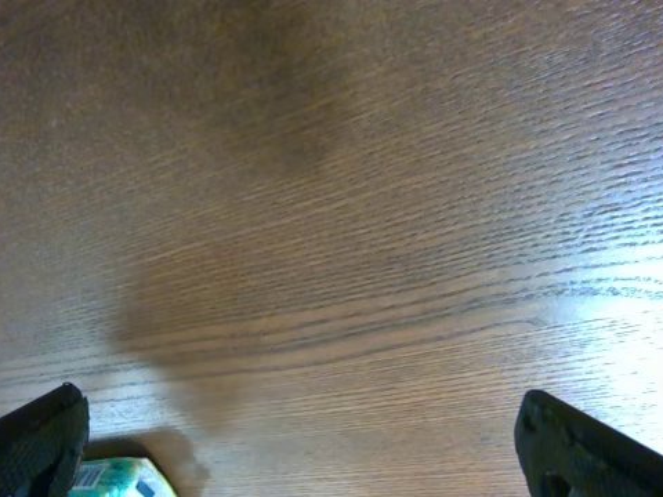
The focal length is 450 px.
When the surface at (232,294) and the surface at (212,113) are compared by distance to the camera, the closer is the surface at (212,113).
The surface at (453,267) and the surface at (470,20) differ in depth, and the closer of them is the surface at (470,20).
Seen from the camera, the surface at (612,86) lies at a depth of fourteen centimetres.
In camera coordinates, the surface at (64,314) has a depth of twenty-two centimetres.
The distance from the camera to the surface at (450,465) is twenty-one centimetres.
